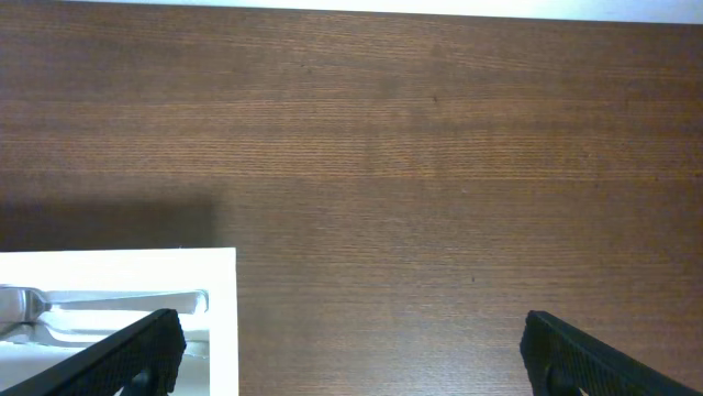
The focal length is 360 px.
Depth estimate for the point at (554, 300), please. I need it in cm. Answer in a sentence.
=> I'd estimate 29.8cm.
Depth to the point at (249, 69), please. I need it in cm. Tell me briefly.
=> About 30.8cm from the camera.
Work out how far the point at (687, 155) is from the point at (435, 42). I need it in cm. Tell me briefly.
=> About 24.7cm apart.
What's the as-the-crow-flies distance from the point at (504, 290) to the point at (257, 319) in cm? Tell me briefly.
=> About 20.6cm.
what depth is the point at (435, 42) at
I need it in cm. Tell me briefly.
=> Somewhere near 31.7cm.
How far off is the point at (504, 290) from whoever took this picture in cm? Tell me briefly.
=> Estimated at 29.8cm.
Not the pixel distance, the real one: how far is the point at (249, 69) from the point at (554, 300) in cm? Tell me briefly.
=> ~32.6cm
